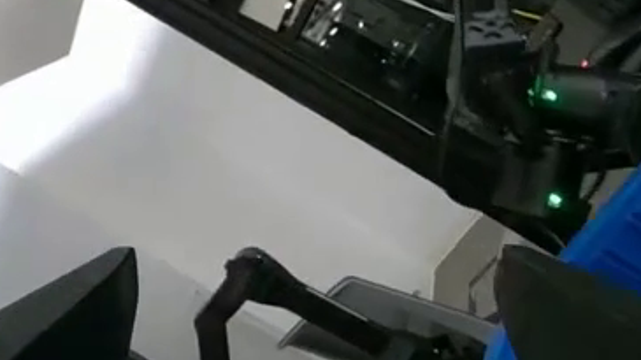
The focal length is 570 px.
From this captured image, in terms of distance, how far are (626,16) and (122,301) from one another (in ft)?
3.174

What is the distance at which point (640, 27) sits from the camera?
2.746ft

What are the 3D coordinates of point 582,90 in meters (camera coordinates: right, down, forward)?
(0.197, -0.068, 0.449)

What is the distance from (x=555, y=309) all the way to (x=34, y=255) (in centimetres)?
292.5

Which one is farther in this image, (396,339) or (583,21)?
(583,21)

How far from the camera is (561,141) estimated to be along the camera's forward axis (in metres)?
0.462

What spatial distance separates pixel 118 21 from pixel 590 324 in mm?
3308

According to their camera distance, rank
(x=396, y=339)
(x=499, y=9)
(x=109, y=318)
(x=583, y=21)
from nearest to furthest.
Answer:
(x=109, y=318) → (x=499, y=9) → (x=396, y=339) → (x=583, y=21)

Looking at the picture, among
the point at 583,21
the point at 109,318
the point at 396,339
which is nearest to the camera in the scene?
the point at 109,318

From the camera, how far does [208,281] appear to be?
255.4cm

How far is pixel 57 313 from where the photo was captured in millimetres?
73

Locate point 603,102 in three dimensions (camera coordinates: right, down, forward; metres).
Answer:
(0.210, -0.058, 0.444)

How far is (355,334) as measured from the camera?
73.5 centimetres

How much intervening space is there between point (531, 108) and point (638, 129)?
0.074 m

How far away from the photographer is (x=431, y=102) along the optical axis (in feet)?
11.274

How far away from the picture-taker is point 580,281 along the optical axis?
9.1cm

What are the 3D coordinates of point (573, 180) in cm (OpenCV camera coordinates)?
(19.6, 0.0, 46.3)

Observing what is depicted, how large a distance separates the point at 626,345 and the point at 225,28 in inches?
22.82

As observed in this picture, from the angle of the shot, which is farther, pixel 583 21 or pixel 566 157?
pixel 583 21

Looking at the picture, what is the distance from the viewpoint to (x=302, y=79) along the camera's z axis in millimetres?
611

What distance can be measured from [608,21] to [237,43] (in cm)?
64.6

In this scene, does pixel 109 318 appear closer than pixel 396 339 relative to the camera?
Yes

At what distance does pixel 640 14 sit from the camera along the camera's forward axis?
86.6cm
